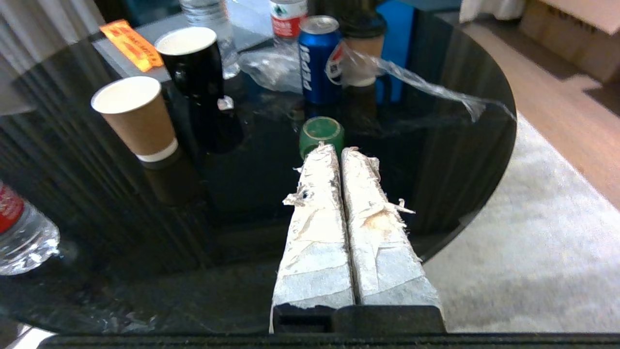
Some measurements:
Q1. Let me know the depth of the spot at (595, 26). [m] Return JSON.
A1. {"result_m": 1.144}

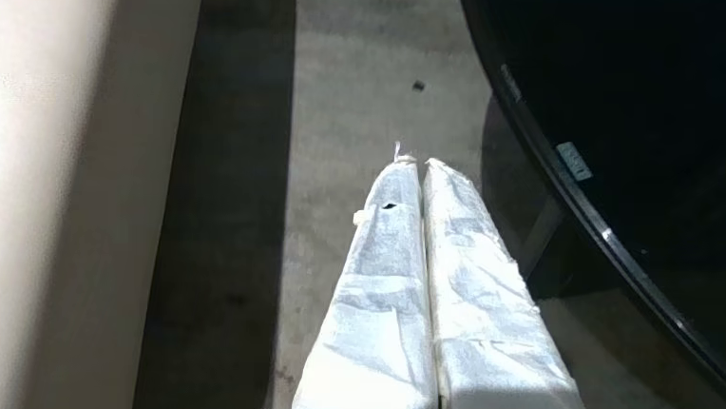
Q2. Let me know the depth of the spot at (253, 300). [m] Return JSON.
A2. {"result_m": 0.746}

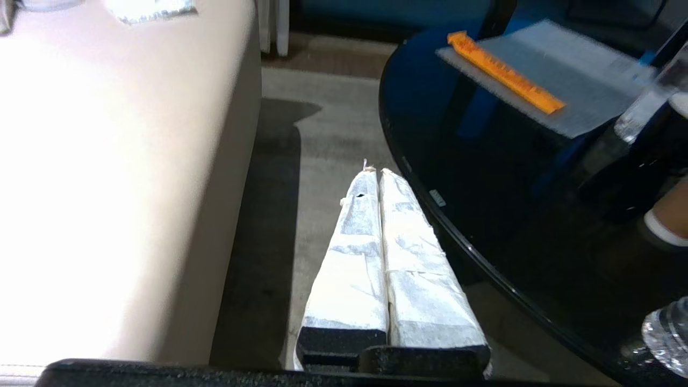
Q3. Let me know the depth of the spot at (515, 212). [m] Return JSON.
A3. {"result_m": 0.439}

